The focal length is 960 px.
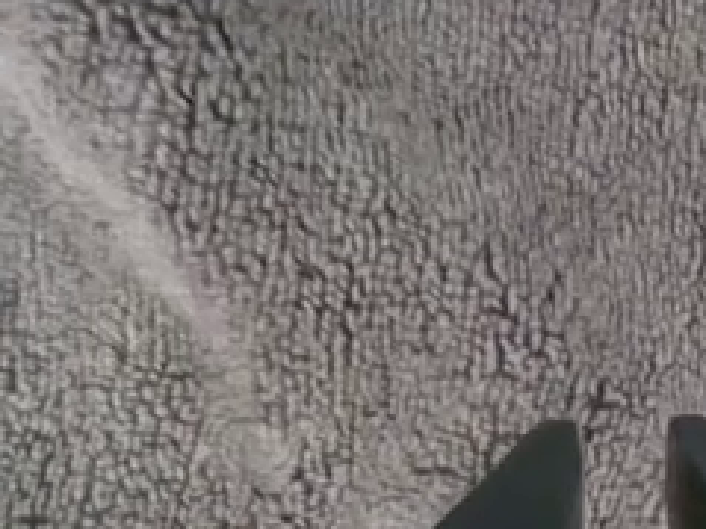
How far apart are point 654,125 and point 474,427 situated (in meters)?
0.06

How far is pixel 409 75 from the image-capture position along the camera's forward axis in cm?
17.2

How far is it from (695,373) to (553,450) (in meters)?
0.09

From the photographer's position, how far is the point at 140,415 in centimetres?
17.9

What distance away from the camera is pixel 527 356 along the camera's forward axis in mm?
170

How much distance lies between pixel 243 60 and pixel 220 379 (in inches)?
2.20

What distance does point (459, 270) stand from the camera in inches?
6.85

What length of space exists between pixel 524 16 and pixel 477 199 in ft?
0.11

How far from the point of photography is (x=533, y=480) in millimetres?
82

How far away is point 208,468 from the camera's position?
0.18 m

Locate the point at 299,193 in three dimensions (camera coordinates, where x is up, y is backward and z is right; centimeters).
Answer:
(1.3, -17.7, -0.9)

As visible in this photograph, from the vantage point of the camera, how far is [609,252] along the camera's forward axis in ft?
0.56

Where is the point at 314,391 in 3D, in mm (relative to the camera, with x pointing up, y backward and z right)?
(-23, -174, -6)

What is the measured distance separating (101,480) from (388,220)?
6.9cm

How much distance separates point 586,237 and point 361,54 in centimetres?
5.1

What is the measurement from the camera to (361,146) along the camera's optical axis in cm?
17.5

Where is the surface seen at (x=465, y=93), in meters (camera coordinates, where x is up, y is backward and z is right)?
(0.031, -0.172, 0.020)

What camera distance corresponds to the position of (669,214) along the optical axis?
169 millimetres
